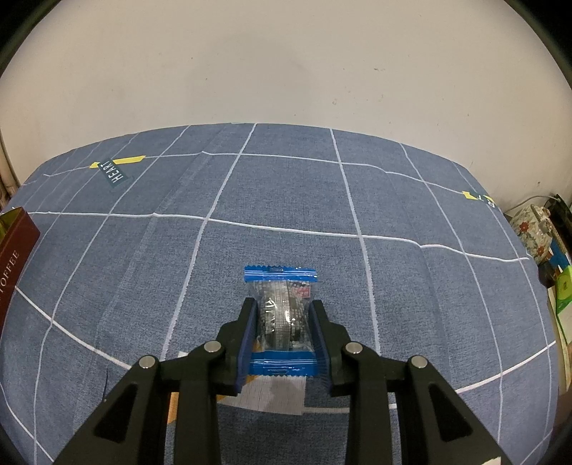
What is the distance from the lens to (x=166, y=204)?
0.191 meters

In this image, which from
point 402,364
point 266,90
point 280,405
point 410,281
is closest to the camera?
point 402,364

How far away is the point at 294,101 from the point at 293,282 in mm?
316

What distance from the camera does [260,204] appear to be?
0.635ft

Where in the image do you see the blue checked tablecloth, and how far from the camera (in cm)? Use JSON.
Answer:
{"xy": [286, 200], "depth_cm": 19.9}

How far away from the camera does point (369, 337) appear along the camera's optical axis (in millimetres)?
118

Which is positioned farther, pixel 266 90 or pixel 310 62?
pixel 266 90

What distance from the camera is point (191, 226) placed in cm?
17.3

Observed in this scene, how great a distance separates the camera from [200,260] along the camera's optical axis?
0.494 ft

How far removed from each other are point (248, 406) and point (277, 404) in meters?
0.015

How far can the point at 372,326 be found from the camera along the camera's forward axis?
0.404 feet

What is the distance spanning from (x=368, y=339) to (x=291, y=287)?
58 millimetres

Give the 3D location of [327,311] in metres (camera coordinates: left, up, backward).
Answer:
(-0.028, -0.039, -0.130)

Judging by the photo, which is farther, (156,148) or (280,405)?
(156,148)

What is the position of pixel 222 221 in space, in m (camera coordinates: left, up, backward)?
(0.049, 0.022, -0.178)

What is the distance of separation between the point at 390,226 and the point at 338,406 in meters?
0.154

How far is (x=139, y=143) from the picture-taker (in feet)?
1.004

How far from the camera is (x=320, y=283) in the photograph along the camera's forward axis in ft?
0.470
